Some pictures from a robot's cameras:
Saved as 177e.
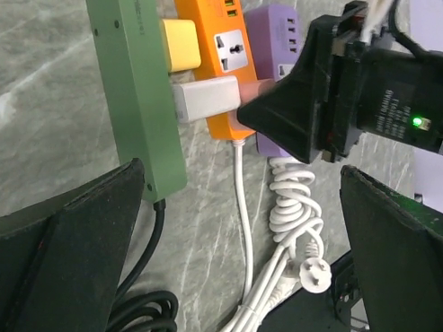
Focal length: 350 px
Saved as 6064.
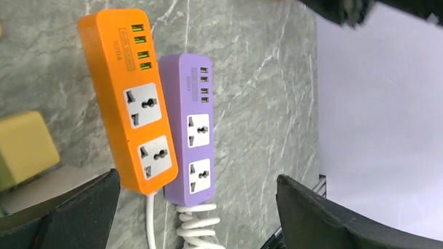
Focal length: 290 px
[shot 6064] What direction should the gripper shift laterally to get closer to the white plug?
Left.
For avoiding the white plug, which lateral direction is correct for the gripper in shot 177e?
Left.
